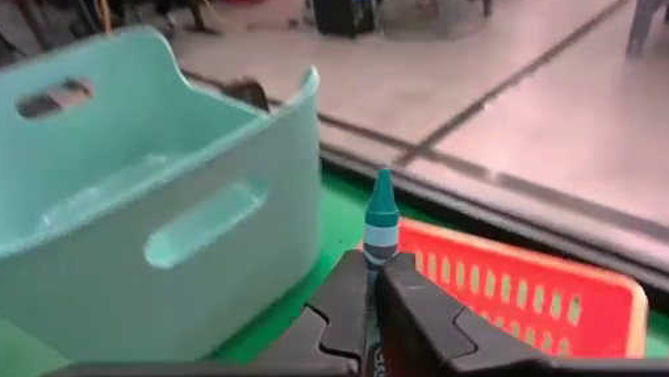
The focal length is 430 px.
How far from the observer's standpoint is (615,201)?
148.0 centimetres

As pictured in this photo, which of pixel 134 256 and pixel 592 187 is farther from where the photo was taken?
pixel 592 187

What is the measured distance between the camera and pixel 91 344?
0.190 meters

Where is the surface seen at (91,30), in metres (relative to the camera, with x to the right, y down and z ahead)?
(-1.541, -0.999, 2.741)

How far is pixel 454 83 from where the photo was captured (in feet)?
8.080

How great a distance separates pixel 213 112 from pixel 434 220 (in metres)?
0.195

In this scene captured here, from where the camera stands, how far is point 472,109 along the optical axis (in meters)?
2.183

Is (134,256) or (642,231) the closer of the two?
(134,256)

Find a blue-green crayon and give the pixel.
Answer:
(379, 226)

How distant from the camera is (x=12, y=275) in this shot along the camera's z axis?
15.0 cm

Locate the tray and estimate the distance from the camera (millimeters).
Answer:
(539,304), 186 millimeters

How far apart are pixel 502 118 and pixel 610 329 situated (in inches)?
81.31

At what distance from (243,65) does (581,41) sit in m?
2.316

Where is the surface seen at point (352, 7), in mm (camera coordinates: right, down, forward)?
(142, -1375, 3282)

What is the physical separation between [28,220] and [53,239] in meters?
0.238

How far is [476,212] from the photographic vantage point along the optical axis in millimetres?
271

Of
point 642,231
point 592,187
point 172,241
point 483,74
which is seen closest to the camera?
point 172,241

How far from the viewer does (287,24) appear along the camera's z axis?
3917 millimetres

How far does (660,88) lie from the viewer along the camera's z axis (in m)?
2.036
